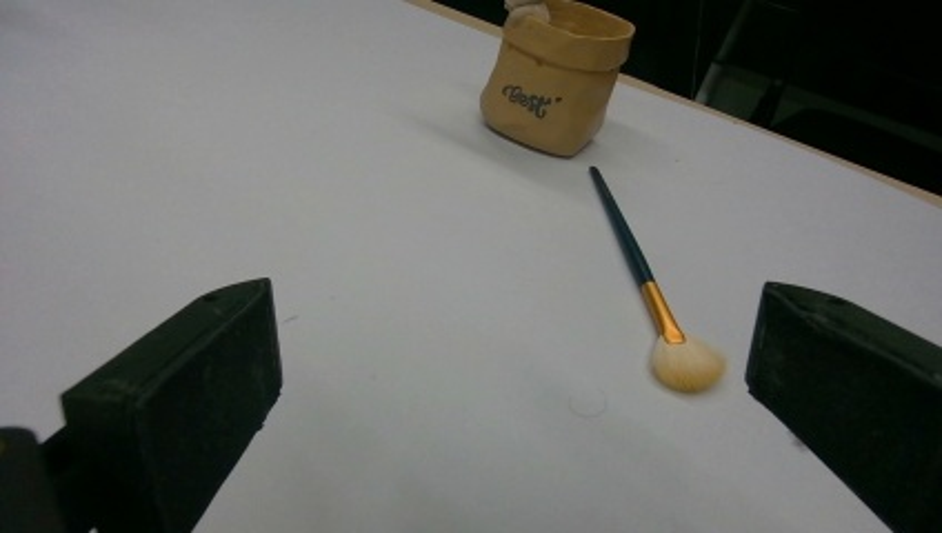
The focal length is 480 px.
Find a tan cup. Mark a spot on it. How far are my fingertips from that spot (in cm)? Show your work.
Where the fingertips would meet: pixel (508, 293), depth: about 11.2 cm
Tan cup: pixel (563, 54), depth: about 27.3 cm
Ahead = object depth - fingertip depth = 27.3 - 11.2 = 16.1 cm
Right of the fingertips: about 4.4 cm
Down from the fingertips: about -12.6 cm
Total distance = sqrt(ahead^2 + right^2 + down^2) = sqrt(16.1^2 + 4.4^2 + (-12.6)^2) = 20.9 cm
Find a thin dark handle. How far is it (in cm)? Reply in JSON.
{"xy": [638, 267], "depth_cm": 23.5}
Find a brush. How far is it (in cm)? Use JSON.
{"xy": [687, 365], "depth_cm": 19.4}
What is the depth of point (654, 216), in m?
0.28
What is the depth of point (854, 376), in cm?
7.1
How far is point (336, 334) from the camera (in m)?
0.18
